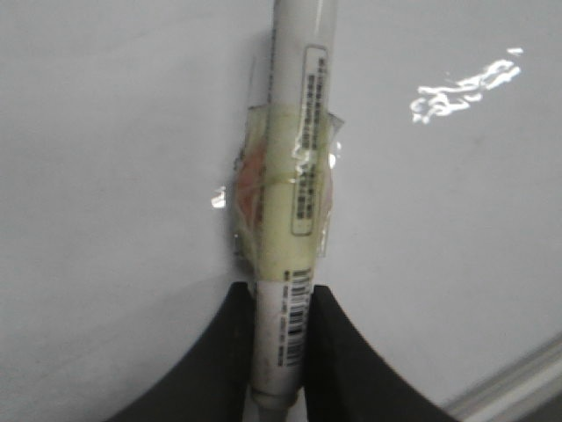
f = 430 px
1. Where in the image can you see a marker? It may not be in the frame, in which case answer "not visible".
<293, 157>
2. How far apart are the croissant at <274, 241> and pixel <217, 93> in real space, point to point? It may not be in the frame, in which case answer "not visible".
not visible
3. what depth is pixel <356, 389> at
70 mm
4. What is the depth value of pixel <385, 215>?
143 mm
